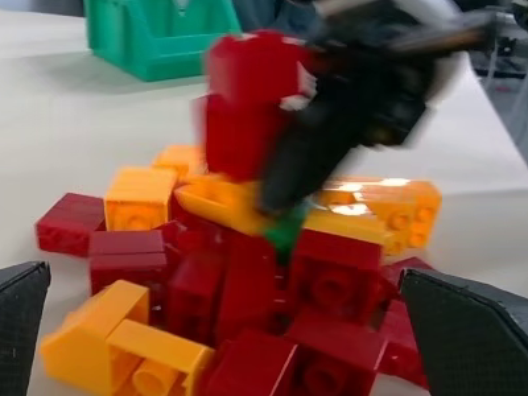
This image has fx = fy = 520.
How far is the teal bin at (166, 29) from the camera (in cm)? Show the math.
Real size ≈ 18.0 cm
Endpoints: (87, 32), (239, 27)
Apparent size = sqrt((239 - 87)^2 + (32 - 27)^2) = 152 px
Depth = focal length * real size / apparent size = 520 * 18.0 / 152 = 61.6 cm
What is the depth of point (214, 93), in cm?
19.9
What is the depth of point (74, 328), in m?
0.178
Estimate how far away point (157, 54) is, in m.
0.532
